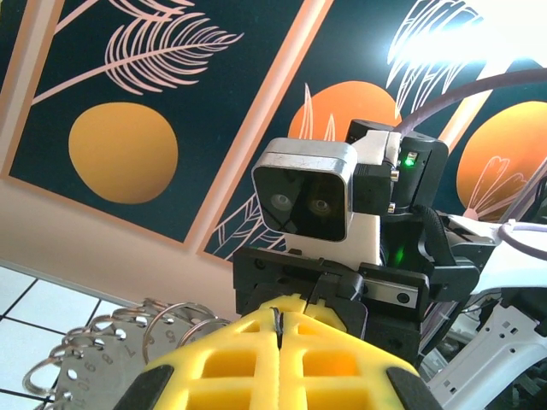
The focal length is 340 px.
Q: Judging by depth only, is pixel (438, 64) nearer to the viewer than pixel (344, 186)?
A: No.
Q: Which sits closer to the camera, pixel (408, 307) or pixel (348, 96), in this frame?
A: pixel (408, 307)
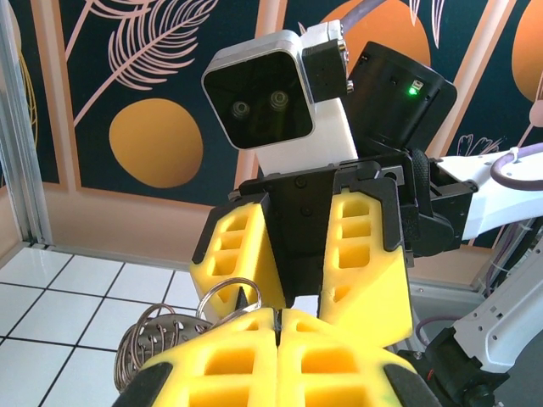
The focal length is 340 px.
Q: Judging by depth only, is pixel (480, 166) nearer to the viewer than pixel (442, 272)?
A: Yes.
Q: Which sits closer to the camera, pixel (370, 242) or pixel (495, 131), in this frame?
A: pixel (370, 242)
